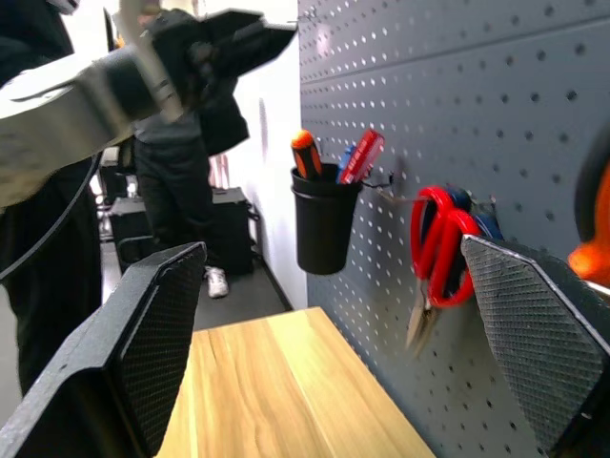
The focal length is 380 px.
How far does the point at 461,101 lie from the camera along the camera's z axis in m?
0.301

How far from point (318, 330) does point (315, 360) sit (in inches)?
3.13

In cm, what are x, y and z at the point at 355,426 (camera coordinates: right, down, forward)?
(6.7, 23.3, 43.5)

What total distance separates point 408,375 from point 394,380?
4.2 centimetres

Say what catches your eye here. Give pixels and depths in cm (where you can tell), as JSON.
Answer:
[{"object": "person", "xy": [181, 181]}, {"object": "orange-and-black screwdriver", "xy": [303, 154], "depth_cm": 38.2}]

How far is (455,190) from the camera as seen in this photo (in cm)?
28.8

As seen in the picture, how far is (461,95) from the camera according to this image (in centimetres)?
30.0

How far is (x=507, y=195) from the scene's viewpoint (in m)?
0.270

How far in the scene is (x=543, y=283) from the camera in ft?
0.235

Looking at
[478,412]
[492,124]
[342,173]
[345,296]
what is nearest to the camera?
[492,124]

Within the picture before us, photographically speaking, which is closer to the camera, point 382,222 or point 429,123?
point 429,123

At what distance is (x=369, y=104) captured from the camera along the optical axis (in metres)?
0.444

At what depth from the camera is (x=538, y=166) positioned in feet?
0.800

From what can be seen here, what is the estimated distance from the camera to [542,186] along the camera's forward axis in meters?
0.243

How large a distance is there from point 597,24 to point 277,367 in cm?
50.7

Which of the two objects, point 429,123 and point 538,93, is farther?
point 429,123

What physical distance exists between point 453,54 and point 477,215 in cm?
13.4

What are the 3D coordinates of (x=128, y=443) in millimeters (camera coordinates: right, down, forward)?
(-30, 38, 65)
